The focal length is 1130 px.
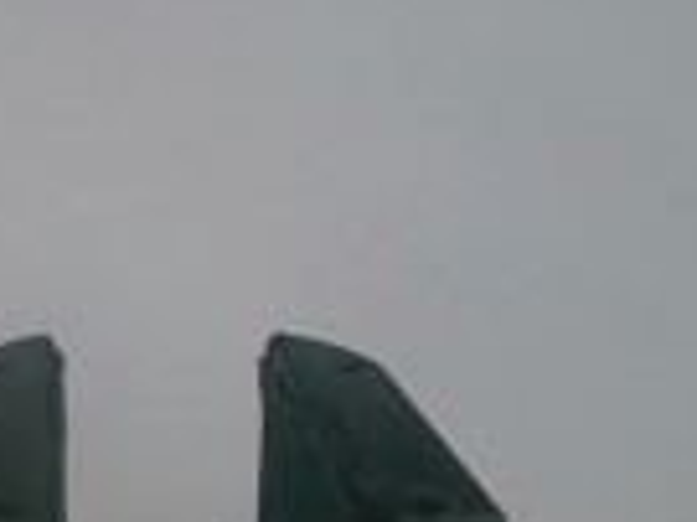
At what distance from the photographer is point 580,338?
241 millimetres

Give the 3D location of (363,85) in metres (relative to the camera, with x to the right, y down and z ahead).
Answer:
(0.002, -0.042, 0.282)

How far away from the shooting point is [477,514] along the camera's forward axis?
3.06 inches

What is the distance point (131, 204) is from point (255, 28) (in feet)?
0.22

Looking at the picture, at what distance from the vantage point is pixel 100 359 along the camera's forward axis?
0.22 m

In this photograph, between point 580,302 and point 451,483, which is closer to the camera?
point 451,483

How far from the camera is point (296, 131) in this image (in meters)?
0.27

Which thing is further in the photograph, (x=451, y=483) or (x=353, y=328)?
(x=353, y=328)

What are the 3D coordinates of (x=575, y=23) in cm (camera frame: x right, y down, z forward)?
(5.4, -5.9, 30.8)

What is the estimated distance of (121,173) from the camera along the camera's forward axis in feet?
0.82

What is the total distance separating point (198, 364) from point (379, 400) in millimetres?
131

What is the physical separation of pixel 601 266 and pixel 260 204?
72 millimetres

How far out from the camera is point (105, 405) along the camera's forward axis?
0.690 feet

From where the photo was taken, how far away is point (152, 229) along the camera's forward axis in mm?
241

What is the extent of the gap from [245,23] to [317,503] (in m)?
0.22

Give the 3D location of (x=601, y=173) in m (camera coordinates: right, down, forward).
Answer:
(0.054, -0.019, 0.273)

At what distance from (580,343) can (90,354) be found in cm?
9.8

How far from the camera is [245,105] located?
0.27 m

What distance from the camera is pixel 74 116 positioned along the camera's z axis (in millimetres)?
260

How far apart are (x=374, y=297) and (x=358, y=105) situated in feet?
0.19
